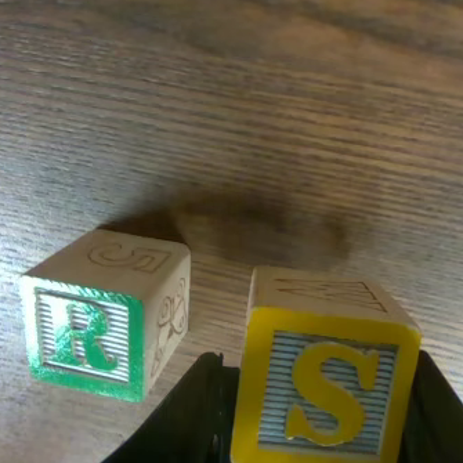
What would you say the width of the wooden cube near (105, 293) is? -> 4.3 centimetres
